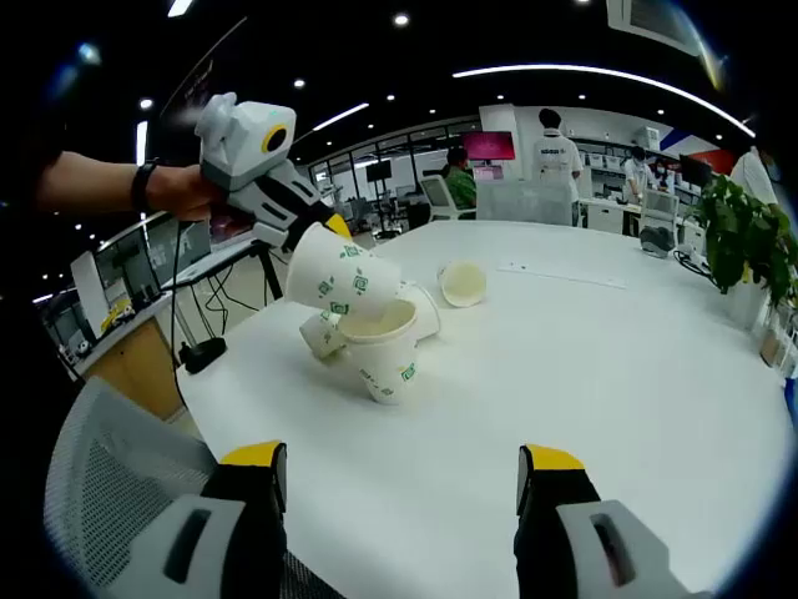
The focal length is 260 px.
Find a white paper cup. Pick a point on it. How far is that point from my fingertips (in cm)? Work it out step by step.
Where the fingertips would meet: pixel (421, 428), depth: about 12.8 cm
White paper cup: pixel (461, 280), depth: about 40.5 cm
Ahead = object depth - fingertip depth = 40.5 - 12.8 = 27.7 cm
Right of the fingertips: about 8.7 cm
Down from the fingertips: about -12.0 cm
Straight-line distance = sqrt(ahead^2 + right^2 + down^2) = sqrt(27.7^2 + 8.7^2 + (-12.0)^2) = 31.4 cm
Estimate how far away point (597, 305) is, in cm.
35.5
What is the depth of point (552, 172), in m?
1.700
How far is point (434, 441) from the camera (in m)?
0.215
